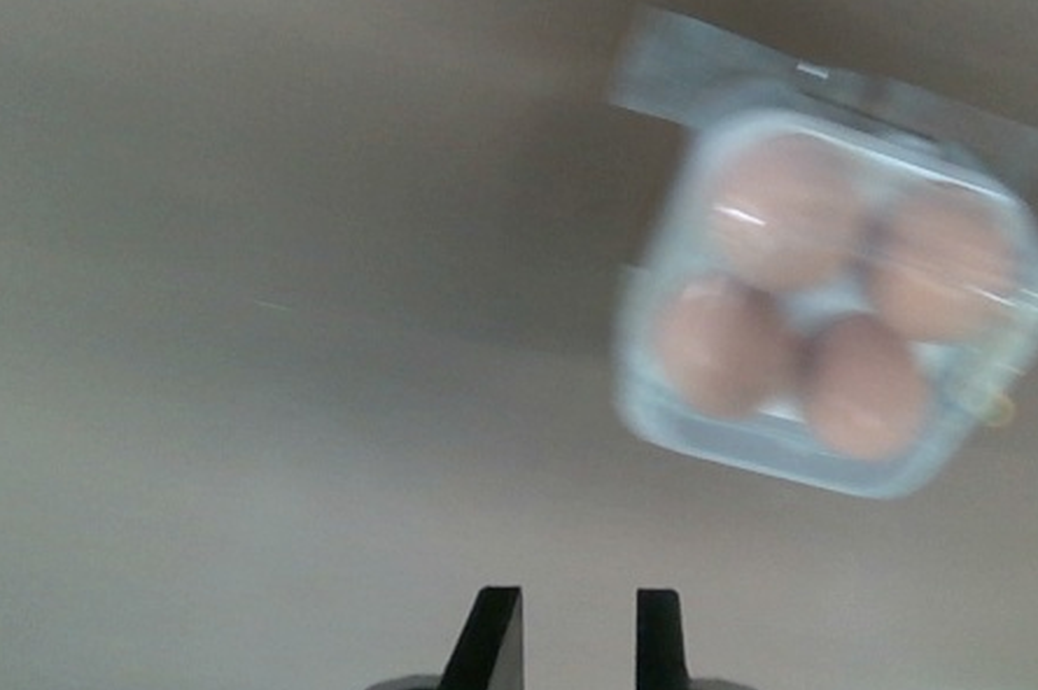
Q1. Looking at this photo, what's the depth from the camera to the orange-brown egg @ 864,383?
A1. 0.277 metres

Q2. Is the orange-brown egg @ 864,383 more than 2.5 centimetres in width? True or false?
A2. True

